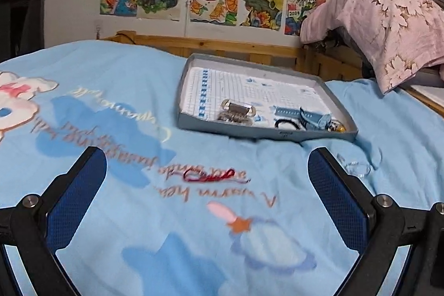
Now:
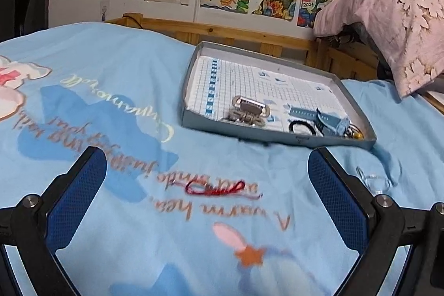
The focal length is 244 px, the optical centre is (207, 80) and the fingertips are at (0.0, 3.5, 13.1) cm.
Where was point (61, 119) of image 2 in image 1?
[71, 124]
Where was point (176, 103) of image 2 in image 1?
[172, 108]
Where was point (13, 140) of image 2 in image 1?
[32, 141]
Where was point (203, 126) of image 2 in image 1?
[197, 127]
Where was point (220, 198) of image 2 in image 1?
[213, 183]
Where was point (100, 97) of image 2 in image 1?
[104, 105]
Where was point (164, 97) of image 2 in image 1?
[161, 104]
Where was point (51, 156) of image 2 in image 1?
[66, 153]
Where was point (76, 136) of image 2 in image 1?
[87, 137]
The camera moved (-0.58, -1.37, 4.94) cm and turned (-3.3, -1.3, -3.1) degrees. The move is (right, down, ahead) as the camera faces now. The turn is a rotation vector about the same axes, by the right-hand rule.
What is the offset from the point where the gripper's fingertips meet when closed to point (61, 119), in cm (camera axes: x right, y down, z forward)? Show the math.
In image 1: (71, 124)
Lens distortion: too large to triangulate
Depth by eye ≈ 25.0 cm
Right of the camera ≈ -17.4 cm
Down from the camera ≈ 4.7 cm
From the fingertips = (right, down, depth) − fingertips = (-17.4, 4.7, 25.0) − (0.0, 3.5, 13.1) = (-17.4, 1.2, 11.9) cm
Would the fingertips close on that exact spot? no
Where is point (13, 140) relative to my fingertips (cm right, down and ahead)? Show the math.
In image 1: (32, 141)
Lens distortion: too large to triangulate
Depth by eye ≈ 18.3 cm
Right of the camera ≈ -19.7 cm
Down from the camera ≈ 6.1 cm
From the fingertips = (right, down, depth) − fingertips = (-19.7, 6.1, 18.3) − (0.0, 3.5, 13.1) = (-19.7, 2.6, 5.2) cm
Would the fingertips close on that exact spot? no
